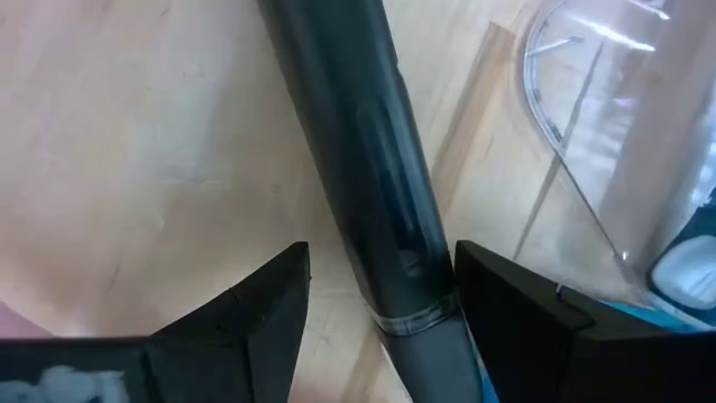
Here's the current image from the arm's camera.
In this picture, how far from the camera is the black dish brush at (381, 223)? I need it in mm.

Approx. 102 mm.

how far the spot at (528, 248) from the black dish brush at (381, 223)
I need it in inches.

Approx. 2.6 in.

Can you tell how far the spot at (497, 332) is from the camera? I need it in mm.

Approx. 83 mm.

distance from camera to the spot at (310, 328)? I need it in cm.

Approx. 12.5 cm.

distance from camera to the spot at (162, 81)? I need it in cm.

Approx. 10.5 cm.

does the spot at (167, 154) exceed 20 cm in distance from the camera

No.

